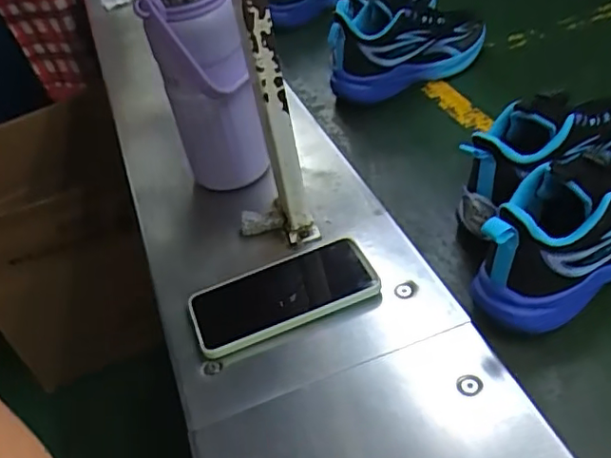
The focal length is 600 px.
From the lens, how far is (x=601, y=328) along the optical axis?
1.601 ft

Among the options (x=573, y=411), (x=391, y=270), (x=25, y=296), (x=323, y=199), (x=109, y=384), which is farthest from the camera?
(x=109, y=384)

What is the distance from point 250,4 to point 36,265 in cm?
83.9

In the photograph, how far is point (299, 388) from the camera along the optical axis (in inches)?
18.25

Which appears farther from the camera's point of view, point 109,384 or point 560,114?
point 109,384

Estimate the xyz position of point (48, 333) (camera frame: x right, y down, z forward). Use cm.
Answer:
(-54.6, 22.2, 126.9)

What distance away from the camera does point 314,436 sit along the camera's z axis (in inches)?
16.80

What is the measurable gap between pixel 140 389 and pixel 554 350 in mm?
1127

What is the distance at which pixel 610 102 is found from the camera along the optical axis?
60.2 cm

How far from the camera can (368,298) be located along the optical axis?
0.52 metres

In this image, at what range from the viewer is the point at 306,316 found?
1.655ft

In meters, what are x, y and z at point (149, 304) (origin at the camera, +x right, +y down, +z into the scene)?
(-0.327, 0.159, 1.256)

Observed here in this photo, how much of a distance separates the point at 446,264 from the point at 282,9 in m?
0.56

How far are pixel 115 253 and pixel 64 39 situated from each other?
49.8 centimetres

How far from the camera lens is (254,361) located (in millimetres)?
498

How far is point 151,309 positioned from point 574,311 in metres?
0.95

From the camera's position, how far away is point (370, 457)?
1.326 ft

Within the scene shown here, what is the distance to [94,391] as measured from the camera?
1.39 metres

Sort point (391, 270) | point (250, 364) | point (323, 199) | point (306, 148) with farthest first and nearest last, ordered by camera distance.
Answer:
point (306, 148), point (323, 199), point (391, 270), point (250, 364)

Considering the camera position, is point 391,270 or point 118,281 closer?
point 391,270

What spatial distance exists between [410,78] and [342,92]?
0.09 m

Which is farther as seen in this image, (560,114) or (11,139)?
(11,139)

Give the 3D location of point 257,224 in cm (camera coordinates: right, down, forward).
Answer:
(-4.9, -0.4, 60.7)
